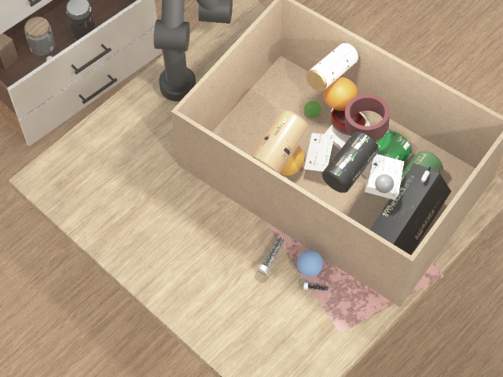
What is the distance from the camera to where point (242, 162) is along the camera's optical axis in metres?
2.232

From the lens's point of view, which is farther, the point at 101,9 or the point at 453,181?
the point at 101,9

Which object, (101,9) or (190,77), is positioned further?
(101,9)

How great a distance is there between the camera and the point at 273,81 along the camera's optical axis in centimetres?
257.0

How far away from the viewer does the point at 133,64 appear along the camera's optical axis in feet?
11.485

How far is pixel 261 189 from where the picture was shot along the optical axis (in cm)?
227.3

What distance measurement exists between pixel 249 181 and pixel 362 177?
0.978 ft

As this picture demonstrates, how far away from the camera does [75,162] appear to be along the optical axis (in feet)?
8.080

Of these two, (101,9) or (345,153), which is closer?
(345,153)

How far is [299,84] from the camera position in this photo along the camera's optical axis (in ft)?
8.413

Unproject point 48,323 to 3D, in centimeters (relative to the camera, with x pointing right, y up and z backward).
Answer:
(-58.7, -39.2, -309.7)

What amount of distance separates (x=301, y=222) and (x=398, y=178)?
8.87 inches

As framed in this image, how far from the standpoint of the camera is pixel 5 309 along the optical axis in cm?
312.1

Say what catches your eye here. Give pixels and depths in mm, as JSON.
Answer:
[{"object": "bolt", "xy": [269, 258], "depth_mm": 2310}]

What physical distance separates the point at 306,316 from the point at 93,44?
1371 millimetres

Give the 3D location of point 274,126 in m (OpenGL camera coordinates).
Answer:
(0.050, 0.133, -2.316)

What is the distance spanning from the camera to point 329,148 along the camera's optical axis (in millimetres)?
2391

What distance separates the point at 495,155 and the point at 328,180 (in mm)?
363
